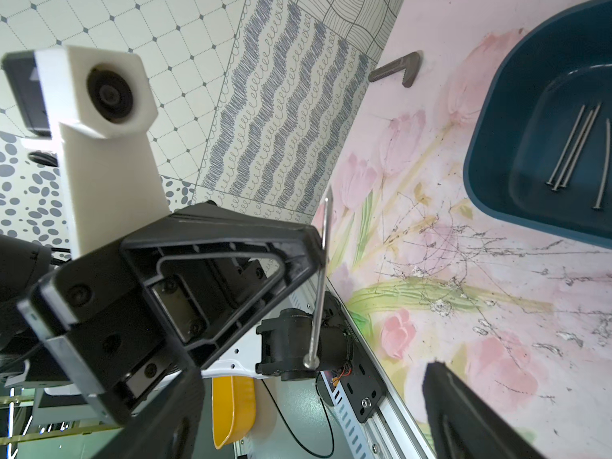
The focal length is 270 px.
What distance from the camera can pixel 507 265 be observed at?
27.6 centimetres

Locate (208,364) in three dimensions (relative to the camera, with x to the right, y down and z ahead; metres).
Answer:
(-0.044, 0.057, 0.124)

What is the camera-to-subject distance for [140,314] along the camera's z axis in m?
0.124

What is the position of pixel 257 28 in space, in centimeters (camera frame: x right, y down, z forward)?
(-8.3, -32.5, 46.4)

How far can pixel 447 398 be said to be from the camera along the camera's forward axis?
80mm

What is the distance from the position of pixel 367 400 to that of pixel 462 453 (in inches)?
14.00

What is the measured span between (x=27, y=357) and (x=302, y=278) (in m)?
0.213

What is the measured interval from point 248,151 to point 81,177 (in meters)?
0.464

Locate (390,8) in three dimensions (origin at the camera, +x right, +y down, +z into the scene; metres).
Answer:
(0.167, -0.408, 0.524)

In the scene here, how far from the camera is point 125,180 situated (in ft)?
0.417

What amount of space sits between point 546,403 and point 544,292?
0.089m

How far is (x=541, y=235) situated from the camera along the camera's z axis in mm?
254

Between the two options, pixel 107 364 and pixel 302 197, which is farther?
pixel 302 197

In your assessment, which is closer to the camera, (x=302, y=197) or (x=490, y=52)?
(x=490, y=52)

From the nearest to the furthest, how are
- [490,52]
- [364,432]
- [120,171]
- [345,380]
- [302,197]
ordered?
[120,171] < [490,52] < [364,432] < [345,380] < [302,197]

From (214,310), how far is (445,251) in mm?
303

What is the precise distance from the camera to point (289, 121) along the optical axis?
55.9cm

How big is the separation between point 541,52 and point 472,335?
26.4cm

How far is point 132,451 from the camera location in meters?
0.062

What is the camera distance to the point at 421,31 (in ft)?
1.414

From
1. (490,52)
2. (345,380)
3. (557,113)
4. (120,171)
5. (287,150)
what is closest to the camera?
(120,171)

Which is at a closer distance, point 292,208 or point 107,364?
point 107,364

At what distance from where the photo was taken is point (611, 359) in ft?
0.673
